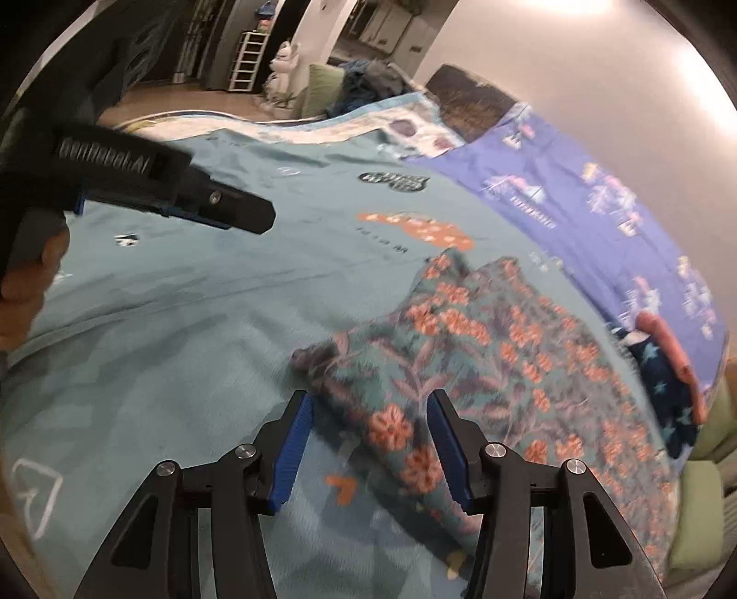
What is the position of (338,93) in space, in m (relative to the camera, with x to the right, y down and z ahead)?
(-0.123, -0.870, 0.805)

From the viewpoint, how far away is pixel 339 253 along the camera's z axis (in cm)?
20.2

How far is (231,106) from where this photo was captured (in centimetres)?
205.8

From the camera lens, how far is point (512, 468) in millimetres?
63

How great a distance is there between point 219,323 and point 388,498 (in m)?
0.104

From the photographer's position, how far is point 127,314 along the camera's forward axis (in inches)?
4.02

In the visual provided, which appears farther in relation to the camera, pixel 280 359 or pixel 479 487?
pixel 280 359

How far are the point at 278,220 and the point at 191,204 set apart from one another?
7.36 inches

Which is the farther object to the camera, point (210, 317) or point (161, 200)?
point (210, 317)

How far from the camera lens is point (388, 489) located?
9.2cm

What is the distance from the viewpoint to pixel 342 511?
0.082 m

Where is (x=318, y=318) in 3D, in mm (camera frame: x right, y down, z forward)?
(-26, -3, 139)

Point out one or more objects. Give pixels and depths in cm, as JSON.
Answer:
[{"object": "floral garment", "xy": [484, 369], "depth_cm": 13.9}, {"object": "teal bedspread", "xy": [184, 350], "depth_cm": 10.2}]

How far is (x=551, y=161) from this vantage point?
843mm

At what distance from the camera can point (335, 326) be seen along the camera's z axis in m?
0.138

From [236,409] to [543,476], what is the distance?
10.4 centimetres

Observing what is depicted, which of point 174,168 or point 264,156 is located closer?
point 174,168

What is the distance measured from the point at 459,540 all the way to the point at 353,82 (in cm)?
121.7
